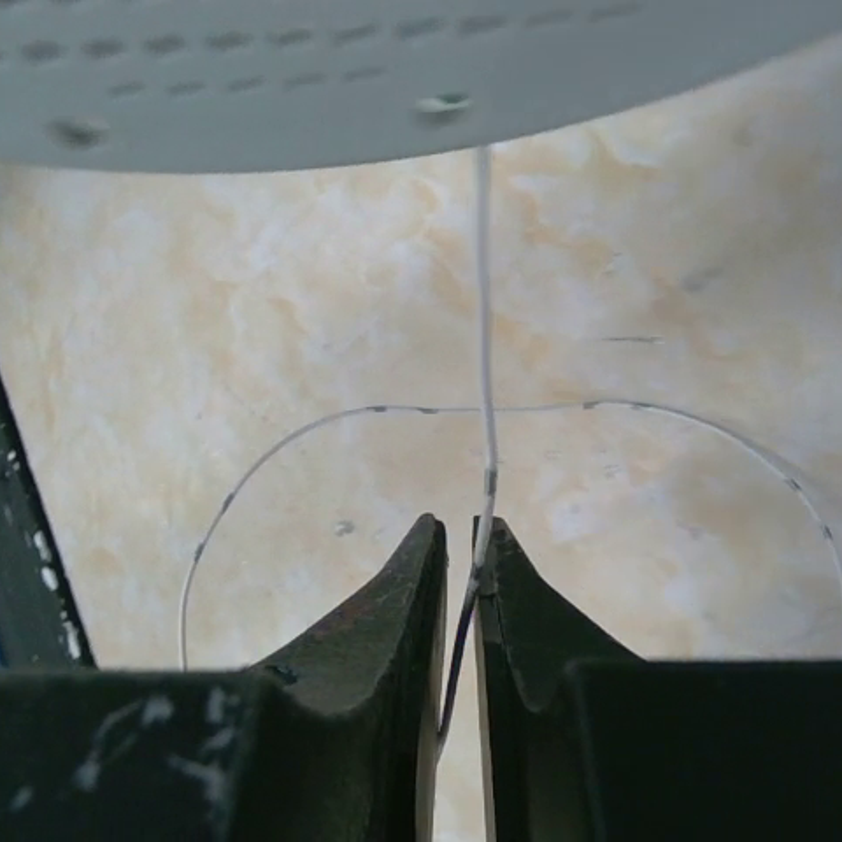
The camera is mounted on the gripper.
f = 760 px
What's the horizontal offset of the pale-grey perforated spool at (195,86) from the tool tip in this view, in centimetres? left by 1.7 centimetres
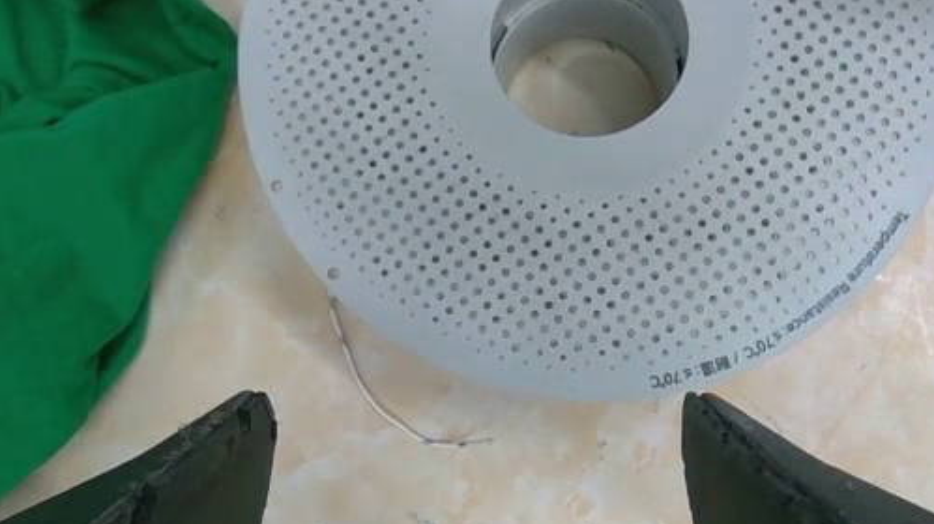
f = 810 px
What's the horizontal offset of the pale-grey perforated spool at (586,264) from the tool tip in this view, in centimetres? right by 3.0 centimetres
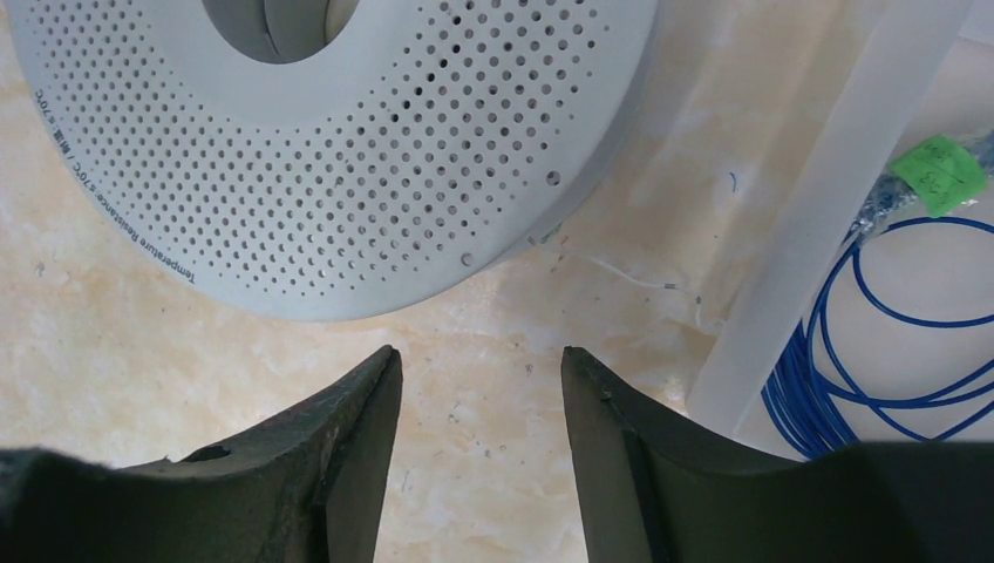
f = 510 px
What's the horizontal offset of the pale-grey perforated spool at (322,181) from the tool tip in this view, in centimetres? left by 4.4 centimetres
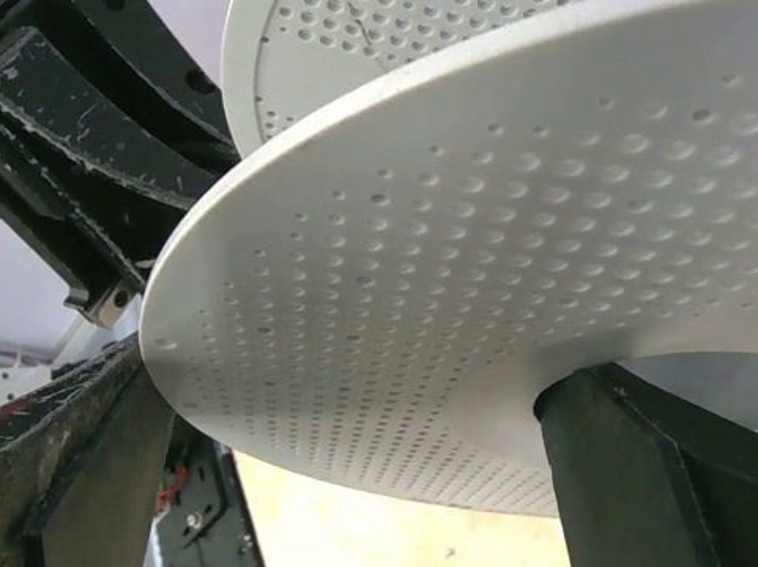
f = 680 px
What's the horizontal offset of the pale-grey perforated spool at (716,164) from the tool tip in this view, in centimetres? right by 4.0 centimetres
